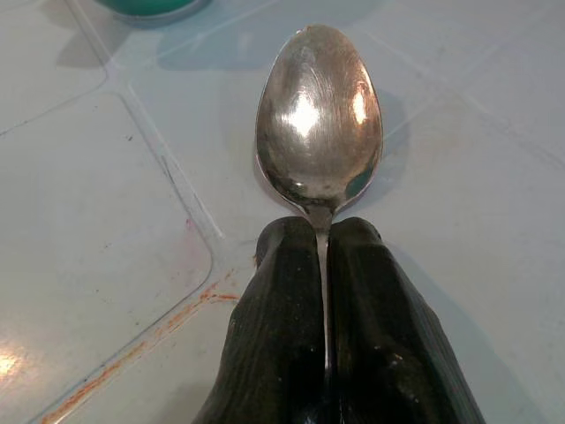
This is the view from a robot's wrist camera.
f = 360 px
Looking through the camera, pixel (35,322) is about 9.7 centimetres away.
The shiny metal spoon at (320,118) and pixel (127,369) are 9.0 centimetres apart.
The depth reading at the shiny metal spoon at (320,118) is 11.4 centimetres.
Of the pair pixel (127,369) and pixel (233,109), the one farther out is pixel (233,109).
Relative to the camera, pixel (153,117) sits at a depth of 13.9 centimetres.
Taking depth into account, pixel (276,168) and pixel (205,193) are 2.5 centimetres apart.
